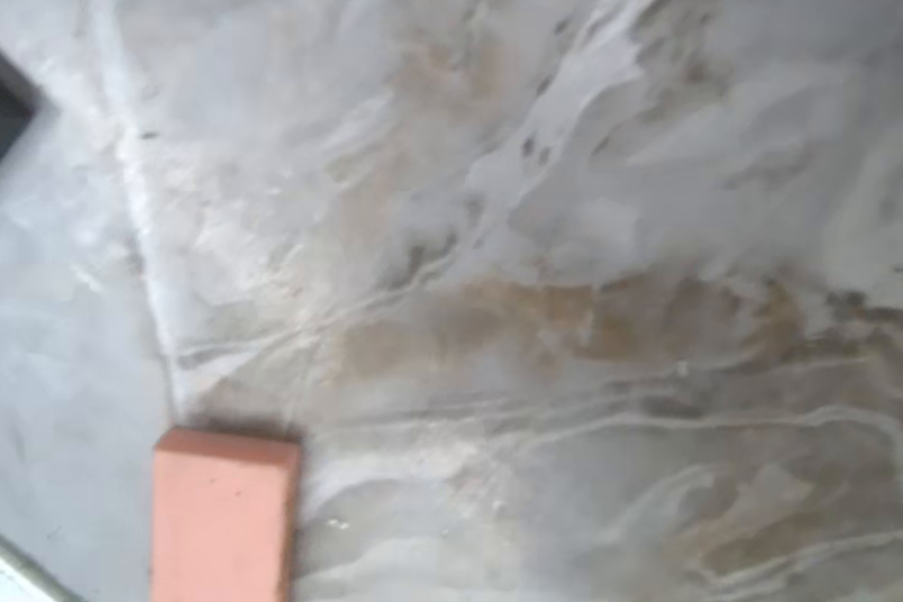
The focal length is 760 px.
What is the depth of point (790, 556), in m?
0.146
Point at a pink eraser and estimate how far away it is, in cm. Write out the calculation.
Pixel: (225, 479)
Endpoints: (151, 552), (288, 563)
Size in the image = √((288 − 151)² + (563 − 552)²) = 137 px
Real size ≈ 2.5 cm
Distance from the camera = focal length × real size / size in the image = 760 × 2.5 / 137 = 13.9 cm
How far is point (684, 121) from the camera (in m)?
0.126
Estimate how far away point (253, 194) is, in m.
0.130
